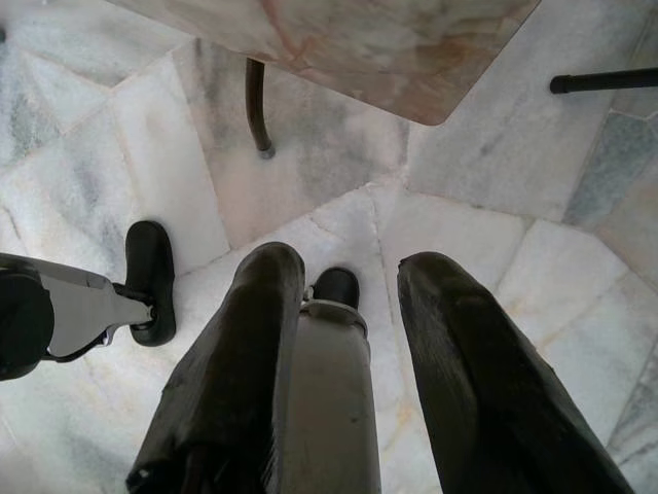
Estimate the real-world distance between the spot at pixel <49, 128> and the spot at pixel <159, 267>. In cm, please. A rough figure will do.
30 centimetres
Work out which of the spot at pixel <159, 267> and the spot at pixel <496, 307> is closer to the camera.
The spot at pixel <496, 307>
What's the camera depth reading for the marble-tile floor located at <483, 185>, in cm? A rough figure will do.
62 centimetres
